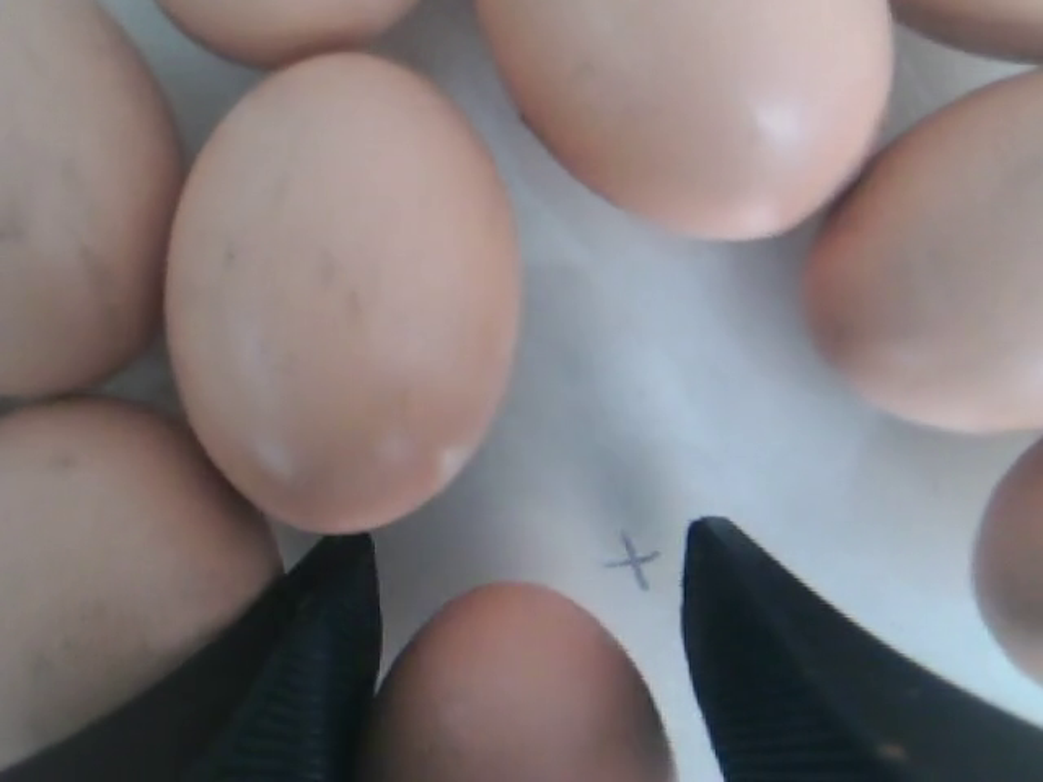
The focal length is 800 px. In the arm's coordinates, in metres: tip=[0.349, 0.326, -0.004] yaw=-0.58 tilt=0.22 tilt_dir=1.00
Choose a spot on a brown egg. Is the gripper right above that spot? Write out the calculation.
Brown egg: pixel (343, 294)
Where the gripper would land: (529, 585)
Error right in the image ~ -0.021 m
Error up in the image ~ 0.045 m
Image right, in the arm's axes = (cos(yaw), sin(yaw)) = (cos(-0.58), sin(-0.58)) = (0.836, -0.548)
Image up, in the arm's axes = (-sin(yaw), cos(yaw)) = (0.548, 0.836)
Move = error right * image right + error up * image up = -0.021 * (0.836, -0.548) + 0.045 * (0.548, 0.836) = (0.007, 0.049) m
Target = tip + move = (0.349, 0.326) + (0.007, 0.049) = (0.356, 0.375) m
Length of the move = sqrt(0.007**2 + 0.049**2) = 0.049 m
Lined up (within 0.02 m)? 0.049 >= 0.02, so no
